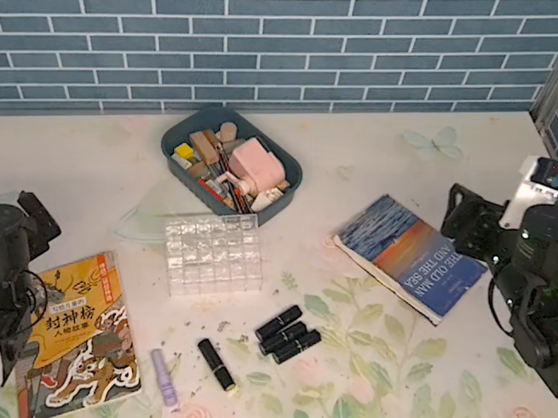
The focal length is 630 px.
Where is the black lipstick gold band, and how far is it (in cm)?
(225, 377), 89.7 cm
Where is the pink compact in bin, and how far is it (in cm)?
(250, 161), 106.8 cm
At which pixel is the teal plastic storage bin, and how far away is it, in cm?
(223, 157), 111.7 cm
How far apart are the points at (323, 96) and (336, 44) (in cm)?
13.2
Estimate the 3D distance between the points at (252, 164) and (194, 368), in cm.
34.7
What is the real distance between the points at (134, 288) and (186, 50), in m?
0.443
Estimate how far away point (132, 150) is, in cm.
118.1
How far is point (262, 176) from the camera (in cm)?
106.1
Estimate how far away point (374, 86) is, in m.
1.221
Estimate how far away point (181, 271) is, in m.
0.984
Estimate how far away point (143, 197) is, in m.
1.106
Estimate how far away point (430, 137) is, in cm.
120.2
